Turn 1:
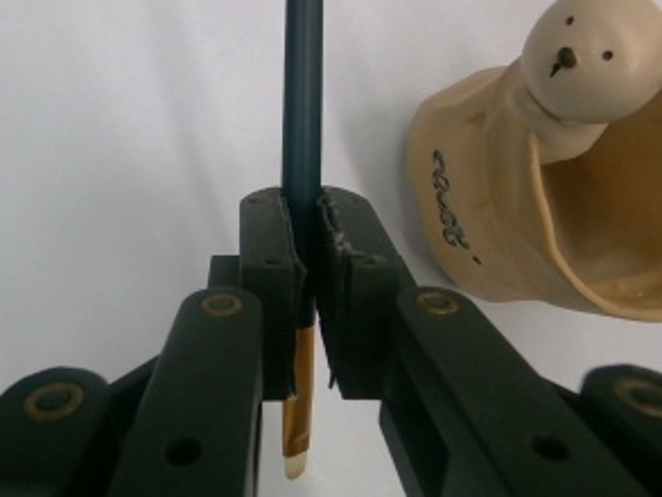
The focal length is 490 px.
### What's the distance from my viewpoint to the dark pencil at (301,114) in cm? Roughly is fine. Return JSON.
{"value_cm": 9}

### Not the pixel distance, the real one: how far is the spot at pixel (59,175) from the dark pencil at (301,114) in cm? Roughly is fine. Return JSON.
{"value_cm": 13}

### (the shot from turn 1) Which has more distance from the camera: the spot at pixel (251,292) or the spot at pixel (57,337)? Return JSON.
{"value": "spot at pixel (57,337)"}

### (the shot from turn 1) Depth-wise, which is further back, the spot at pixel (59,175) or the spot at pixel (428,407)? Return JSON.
{"value": "spot at pixel (59,175)"}

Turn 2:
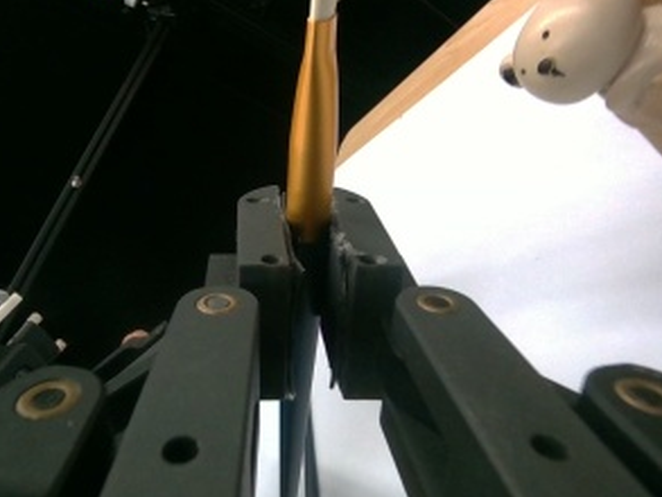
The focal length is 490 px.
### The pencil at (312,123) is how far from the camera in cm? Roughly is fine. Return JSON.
{"value_cm": 9}

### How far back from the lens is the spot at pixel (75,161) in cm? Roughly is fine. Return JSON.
{"value_cm": 111}

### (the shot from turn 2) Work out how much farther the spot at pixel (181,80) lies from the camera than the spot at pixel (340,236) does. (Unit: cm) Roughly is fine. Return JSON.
{"value_cm": 118}

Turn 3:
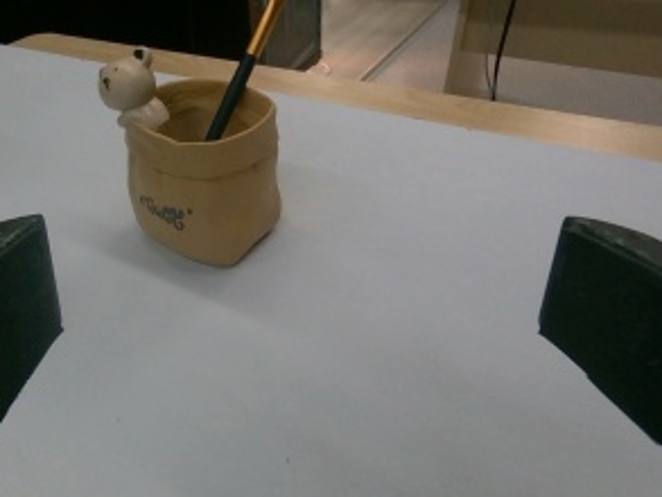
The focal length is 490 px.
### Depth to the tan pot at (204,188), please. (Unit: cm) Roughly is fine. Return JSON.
{"value_cm": 23}

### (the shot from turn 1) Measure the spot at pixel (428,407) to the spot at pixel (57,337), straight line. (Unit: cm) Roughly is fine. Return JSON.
{"value_cm": 16}

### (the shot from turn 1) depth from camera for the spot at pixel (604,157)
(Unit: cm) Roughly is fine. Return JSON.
{"value_cm": 18}

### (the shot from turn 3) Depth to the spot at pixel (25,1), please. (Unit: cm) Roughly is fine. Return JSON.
{"value_cm": 124}

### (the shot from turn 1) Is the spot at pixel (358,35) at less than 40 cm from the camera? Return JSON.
{"value": true}

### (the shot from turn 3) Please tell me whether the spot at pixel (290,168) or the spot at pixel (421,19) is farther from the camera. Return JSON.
{"value": "spot at pixel (421,19)"}

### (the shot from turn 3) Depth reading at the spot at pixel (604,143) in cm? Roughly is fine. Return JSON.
{"value_cm": 41}

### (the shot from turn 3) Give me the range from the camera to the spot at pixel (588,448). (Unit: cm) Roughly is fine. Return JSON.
{"value_cm": 19}

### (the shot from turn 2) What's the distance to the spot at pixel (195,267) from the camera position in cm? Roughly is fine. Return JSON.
{"value_cm": 121}

